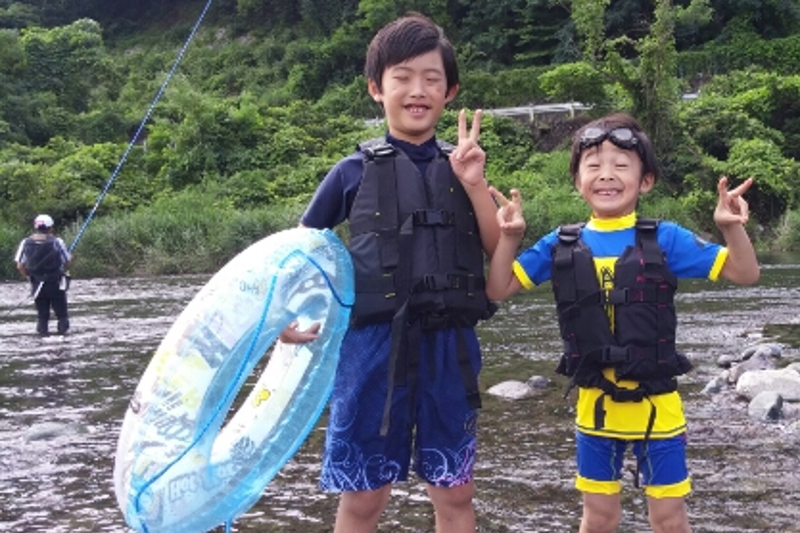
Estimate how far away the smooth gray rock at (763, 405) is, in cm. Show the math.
Edge pixels: (748, 405), (782, 405)
Actual span ≈ 22.0 cm
Apparent span = 782 - 748 = 34 px
Focal length ≈ 990 px
Depth = focal length * actual span / apparent span = 990 * 22.0 / 34 = 640.6 cm
